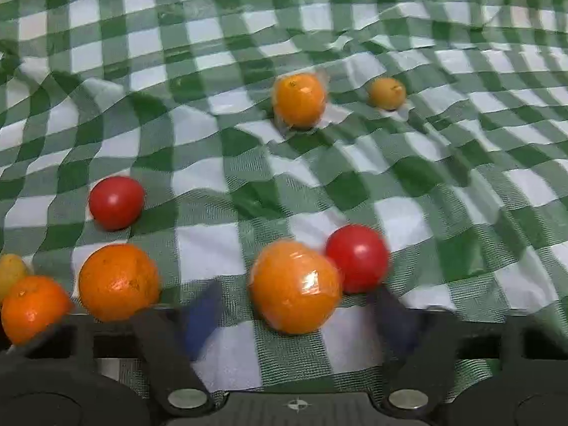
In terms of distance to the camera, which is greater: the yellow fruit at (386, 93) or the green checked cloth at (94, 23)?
The green checked cloth is deeper.
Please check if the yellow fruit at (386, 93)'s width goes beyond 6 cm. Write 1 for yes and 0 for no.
0
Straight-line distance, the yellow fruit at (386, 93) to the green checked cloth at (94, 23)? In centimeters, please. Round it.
approx 30 cm
